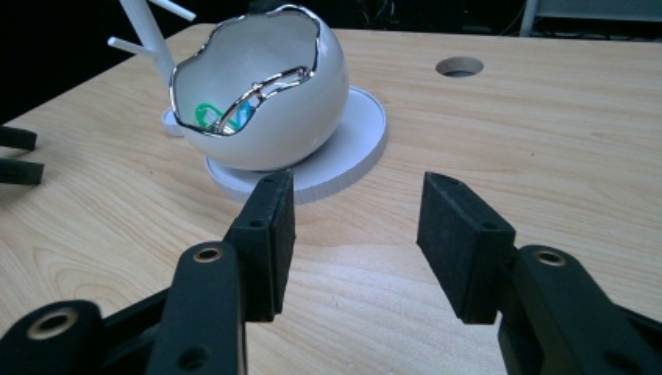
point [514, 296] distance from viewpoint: 6.9 cm
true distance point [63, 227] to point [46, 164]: 13.3 cm
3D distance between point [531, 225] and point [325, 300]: 13.7 cm
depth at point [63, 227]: 29.1 cm
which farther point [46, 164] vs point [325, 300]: Point [46, 164]
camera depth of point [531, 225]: 21.3 cm
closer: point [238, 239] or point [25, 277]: Point [238, 239]
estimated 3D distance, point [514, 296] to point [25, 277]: 33.1 cm
